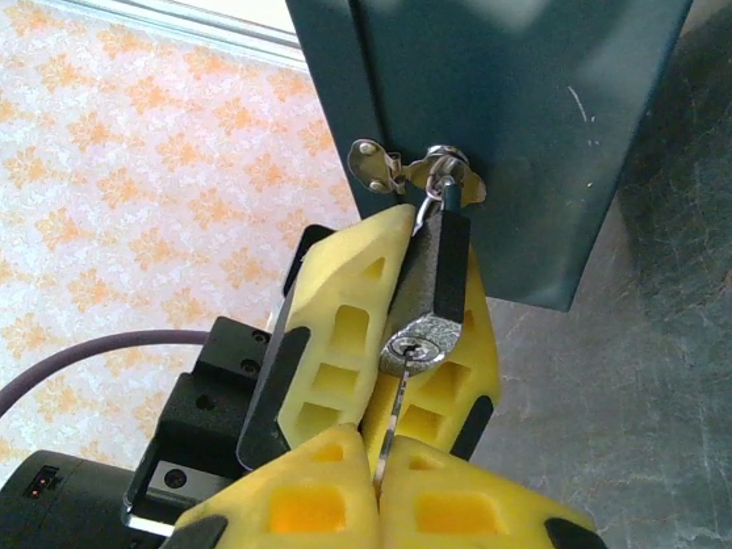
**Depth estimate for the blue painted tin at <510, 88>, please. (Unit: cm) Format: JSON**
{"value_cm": 11.5}

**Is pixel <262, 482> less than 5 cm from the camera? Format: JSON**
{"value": false}

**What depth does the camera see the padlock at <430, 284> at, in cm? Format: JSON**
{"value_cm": 10.2}

